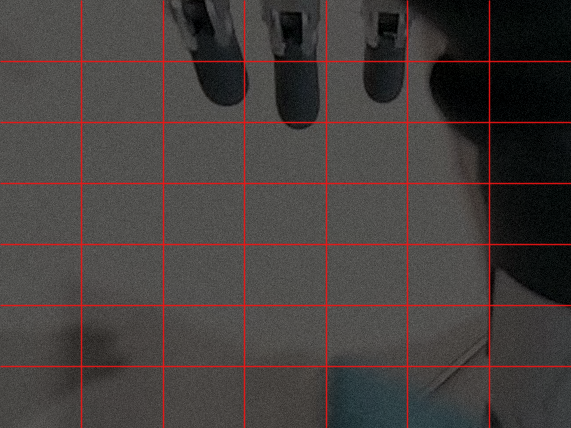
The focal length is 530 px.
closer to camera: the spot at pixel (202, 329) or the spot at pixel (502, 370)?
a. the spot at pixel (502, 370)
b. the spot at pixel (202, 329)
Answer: a
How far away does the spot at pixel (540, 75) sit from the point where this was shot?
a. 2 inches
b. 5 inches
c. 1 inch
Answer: a
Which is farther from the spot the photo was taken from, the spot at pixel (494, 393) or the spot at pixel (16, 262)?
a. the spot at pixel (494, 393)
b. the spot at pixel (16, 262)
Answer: b
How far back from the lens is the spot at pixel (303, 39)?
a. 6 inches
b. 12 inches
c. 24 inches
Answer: a
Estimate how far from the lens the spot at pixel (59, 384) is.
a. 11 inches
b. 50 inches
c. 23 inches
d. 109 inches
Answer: a
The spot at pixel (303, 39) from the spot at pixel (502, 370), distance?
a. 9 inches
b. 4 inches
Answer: b
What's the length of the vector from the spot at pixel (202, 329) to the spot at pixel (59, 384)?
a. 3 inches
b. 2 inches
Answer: a
